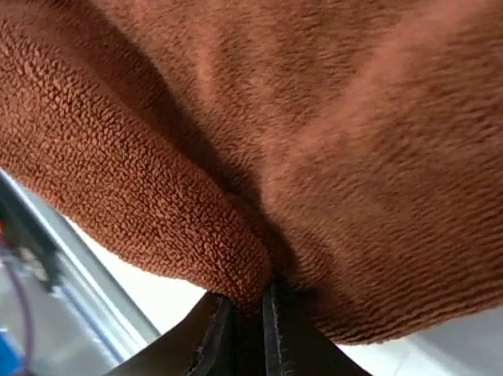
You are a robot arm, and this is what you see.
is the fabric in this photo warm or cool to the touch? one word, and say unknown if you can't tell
unknown
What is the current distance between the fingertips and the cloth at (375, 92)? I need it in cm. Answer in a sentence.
The straight-line distance between the gripper tips and the cloth at (375, 92) is 7.0 cm.
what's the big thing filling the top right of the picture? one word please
cloth
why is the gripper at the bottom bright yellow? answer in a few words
it's not yellow, it's black
